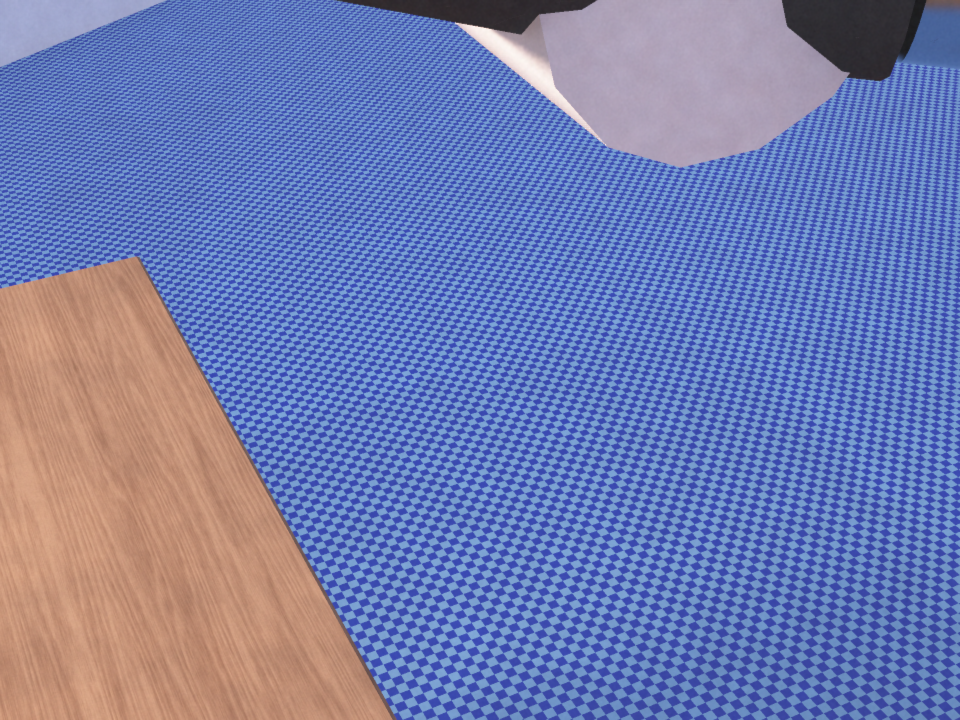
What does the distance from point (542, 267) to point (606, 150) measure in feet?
1.798

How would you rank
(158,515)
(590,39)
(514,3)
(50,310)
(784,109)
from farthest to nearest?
(50,310), (158,515), (784,109), (590,39), (514,3)

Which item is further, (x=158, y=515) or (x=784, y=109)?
(x=158, y=515)

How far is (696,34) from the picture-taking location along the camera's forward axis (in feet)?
0.936

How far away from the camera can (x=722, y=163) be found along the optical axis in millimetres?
2925

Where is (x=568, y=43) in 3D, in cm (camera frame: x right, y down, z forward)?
(1.9, -6.7, 27.3)

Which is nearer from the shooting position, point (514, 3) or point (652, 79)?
point (514, 3)

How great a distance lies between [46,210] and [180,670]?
247.2cm

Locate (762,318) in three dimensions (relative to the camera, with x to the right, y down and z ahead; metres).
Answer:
(0.523, -0.077, 2.400)

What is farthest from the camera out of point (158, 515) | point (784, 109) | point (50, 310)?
point (50, 310)

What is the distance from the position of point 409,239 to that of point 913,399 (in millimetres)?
1043

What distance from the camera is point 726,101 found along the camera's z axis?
0.980 feet

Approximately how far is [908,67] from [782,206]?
2.899 feet

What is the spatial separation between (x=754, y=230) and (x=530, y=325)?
586 millimetres

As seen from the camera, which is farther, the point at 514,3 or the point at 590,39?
the point at 590,39

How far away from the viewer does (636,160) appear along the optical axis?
2.944 metres

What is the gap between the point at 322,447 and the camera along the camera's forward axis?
2104 millimetres

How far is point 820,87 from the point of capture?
308 mm

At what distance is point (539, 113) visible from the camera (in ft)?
10.370

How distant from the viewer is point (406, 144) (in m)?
3.028

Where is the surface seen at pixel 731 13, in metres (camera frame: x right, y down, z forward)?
(0.056, -0.077, 0.286)

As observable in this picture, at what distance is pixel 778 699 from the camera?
166.7 cm

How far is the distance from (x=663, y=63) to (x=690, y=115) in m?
0.016
